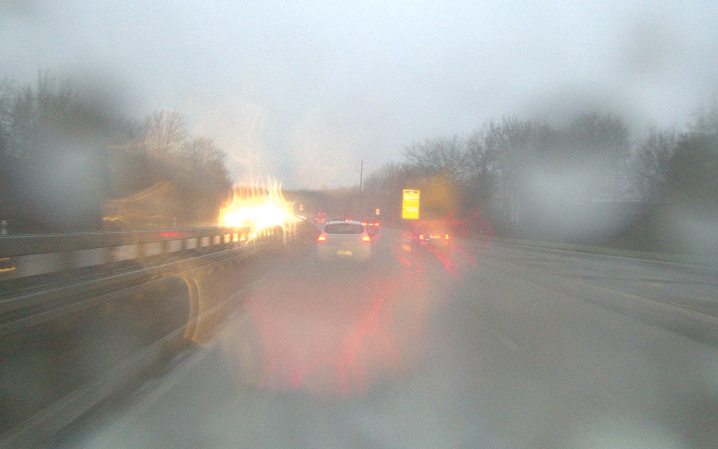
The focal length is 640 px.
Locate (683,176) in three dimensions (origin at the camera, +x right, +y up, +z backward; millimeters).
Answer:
(18560, 2617, -36322)

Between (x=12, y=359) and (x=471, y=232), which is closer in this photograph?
(x=12, y=359)

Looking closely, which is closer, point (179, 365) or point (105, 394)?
point (105, 394)

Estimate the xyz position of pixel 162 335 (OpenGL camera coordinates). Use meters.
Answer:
(-2.44, -1.31, -8.04)

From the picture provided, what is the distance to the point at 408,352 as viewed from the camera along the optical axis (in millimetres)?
7545

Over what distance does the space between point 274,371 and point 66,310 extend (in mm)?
2341

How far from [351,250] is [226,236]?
3630mm

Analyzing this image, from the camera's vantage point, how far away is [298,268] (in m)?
18.3

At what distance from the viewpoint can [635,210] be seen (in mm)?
44744

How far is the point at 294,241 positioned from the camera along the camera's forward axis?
18463 mm

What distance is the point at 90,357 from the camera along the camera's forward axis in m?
6.80

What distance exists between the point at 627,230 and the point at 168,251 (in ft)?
122

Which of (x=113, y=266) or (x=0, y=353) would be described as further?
(x=113, y=266)

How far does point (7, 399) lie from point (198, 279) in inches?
371

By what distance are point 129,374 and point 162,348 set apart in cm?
118

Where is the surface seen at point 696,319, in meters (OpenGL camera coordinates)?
(5.39, -1.45, -10.16)

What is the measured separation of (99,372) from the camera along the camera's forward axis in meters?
6.19

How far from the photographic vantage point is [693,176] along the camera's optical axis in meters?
36.1

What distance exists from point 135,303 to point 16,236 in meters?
4.17

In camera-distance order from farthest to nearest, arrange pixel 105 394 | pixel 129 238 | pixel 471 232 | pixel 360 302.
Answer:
1. pixel 471 232
2. pixel 360 302
3. pixel 129 238
4. pixel 105 394

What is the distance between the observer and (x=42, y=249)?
6.60 meters

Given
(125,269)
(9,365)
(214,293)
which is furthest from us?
(214,293)

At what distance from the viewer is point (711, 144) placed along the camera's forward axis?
110 ft
